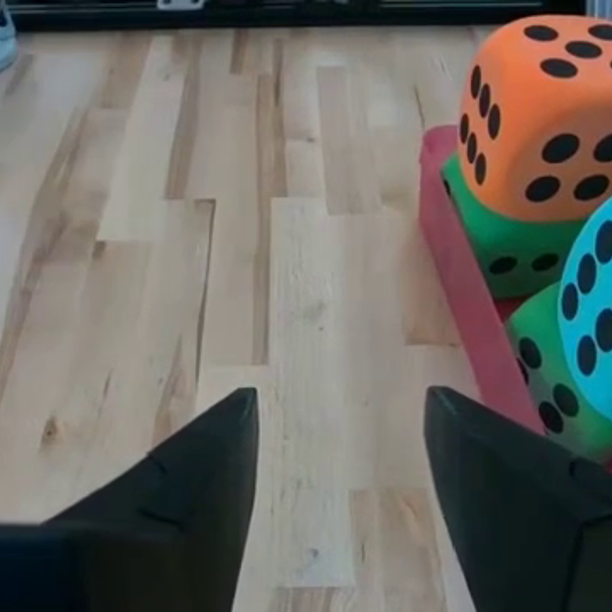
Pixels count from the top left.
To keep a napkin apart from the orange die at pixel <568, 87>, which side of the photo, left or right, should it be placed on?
Left
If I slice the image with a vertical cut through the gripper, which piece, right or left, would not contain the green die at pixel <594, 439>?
Left
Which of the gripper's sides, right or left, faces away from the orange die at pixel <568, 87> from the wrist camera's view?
Left
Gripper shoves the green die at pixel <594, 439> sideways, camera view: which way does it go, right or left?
Right
